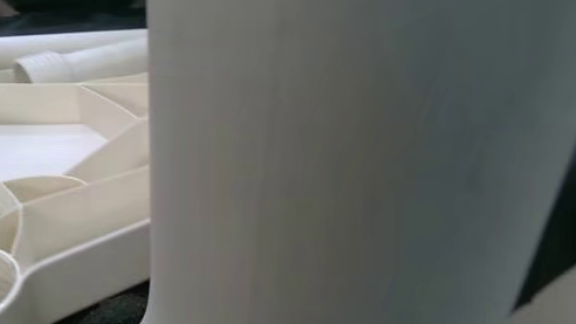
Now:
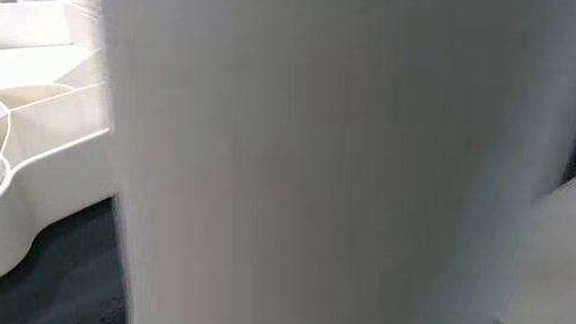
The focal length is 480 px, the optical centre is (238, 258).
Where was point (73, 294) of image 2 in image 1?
out of view
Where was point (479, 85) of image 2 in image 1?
out of view
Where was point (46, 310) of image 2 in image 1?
out of view
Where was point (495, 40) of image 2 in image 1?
out of view
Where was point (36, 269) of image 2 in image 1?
out of view
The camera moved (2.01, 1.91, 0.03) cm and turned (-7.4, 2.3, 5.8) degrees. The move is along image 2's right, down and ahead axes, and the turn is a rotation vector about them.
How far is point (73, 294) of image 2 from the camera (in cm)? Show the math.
In image 1: out of view, so can't triangulate
Depth by eye ≈ 19.4 cm
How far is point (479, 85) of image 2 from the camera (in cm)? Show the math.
In image 1: out of view, so can't triangulate
Depth by eye ≈ 4.5 cm
